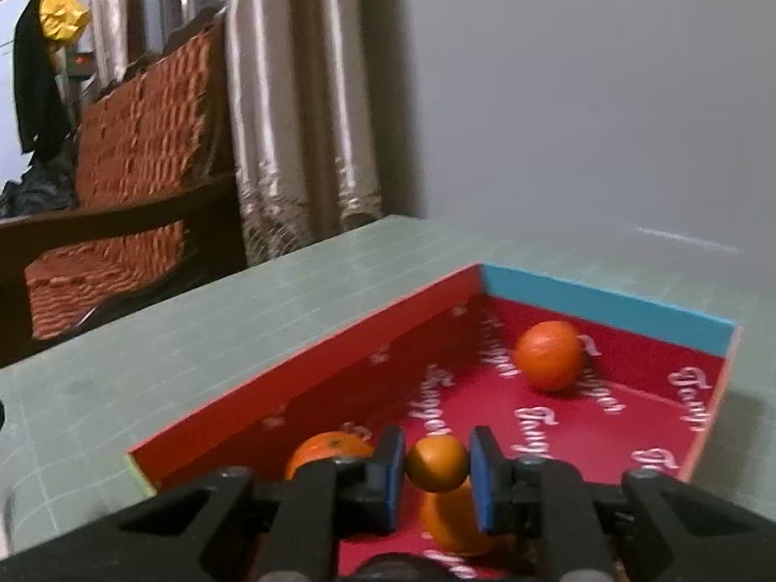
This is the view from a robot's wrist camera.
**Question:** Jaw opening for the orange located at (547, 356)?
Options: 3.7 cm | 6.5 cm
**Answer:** 3.7 cm

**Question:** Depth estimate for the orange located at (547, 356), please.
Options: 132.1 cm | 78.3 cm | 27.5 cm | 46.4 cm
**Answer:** 27.5 cm

